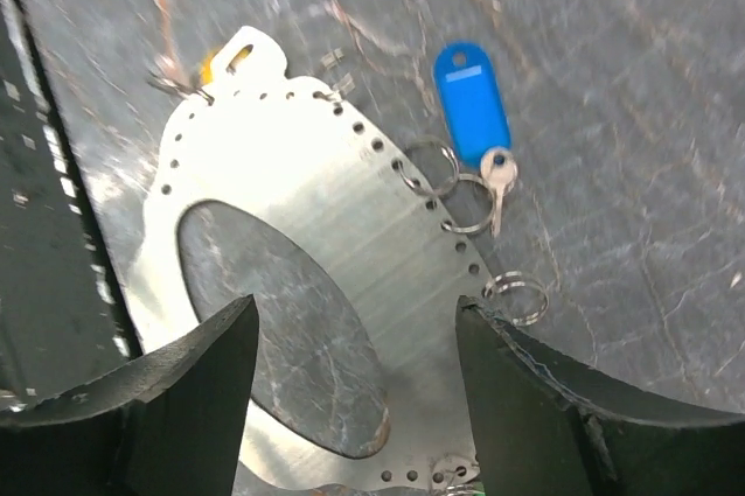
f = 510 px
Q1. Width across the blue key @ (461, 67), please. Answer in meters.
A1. 0.02m

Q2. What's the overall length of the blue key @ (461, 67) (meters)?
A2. 0.04m

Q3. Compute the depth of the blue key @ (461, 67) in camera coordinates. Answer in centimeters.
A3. 19cm

